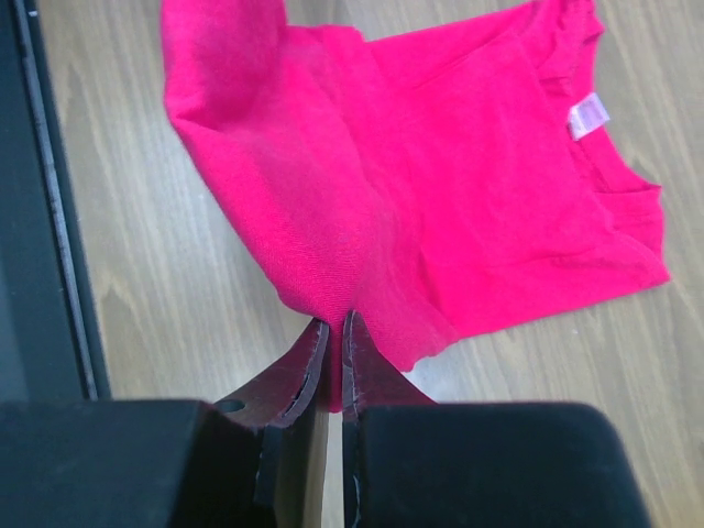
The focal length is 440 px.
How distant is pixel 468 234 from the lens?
35.0cm

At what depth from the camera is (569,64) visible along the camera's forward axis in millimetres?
348

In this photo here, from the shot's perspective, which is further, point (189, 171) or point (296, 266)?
point (189, 171)

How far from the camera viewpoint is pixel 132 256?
34.7 centimetres

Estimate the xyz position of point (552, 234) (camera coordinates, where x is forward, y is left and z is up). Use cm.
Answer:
(34.9, -16.0, 2.6)

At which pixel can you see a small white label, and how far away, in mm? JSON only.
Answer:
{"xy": [589, 116], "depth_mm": 342}

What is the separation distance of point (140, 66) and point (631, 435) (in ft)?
1.67

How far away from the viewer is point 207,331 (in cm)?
34.6

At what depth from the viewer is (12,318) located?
0.34 m

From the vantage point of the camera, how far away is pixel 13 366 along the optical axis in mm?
336

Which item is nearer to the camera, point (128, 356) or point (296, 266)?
point (296, 266)

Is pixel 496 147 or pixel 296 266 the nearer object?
pixel 296 266

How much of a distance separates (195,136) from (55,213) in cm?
26.5

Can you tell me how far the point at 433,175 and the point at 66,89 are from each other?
0.31 metres

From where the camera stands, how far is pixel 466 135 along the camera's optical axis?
13.89 inches

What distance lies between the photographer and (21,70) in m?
0.35

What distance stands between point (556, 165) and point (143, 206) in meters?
0.34

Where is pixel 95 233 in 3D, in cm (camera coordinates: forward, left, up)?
(34.7, 20.9, 2.7)
